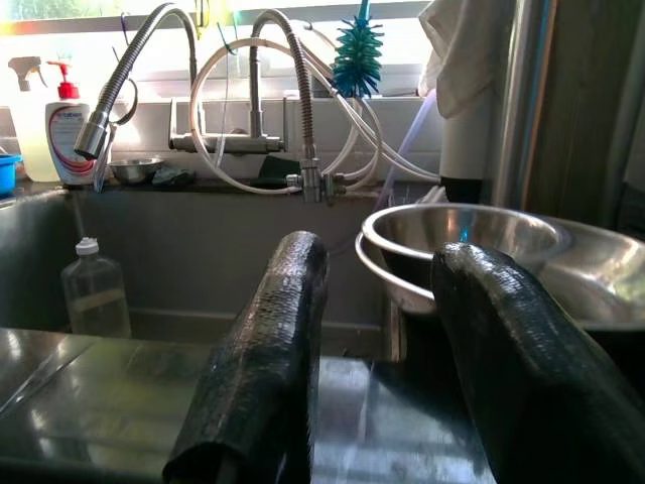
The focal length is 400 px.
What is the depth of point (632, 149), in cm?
33.8
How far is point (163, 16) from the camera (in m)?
0.501
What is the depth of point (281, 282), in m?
0.072
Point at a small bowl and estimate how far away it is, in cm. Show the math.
Location: (131, 171)
Endpoints: (112, 171), (155, 171)
Apparent size = 155 − 112 = 43 px
Physical size ≈ 7.3 cm
Distance from the camera = focal length × physical size ÷ apparent size = 400 × 7.3 ÷ 43 = 67.9 cm
